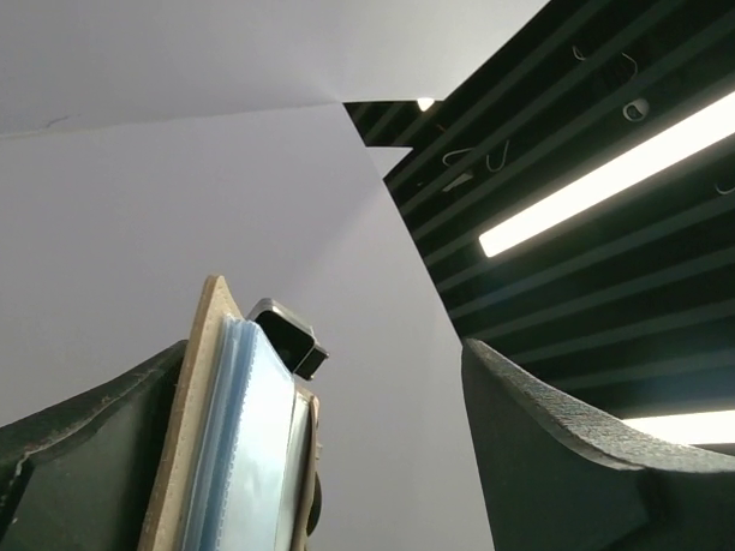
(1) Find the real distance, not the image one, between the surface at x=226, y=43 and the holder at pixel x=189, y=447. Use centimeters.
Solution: 76 cm
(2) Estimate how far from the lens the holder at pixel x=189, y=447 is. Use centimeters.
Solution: 12 cm
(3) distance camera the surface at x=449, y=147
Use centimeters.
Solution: 242 cm
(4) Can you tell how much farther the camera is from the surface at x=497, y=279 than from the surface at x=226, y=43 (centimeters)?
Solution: 164 cm
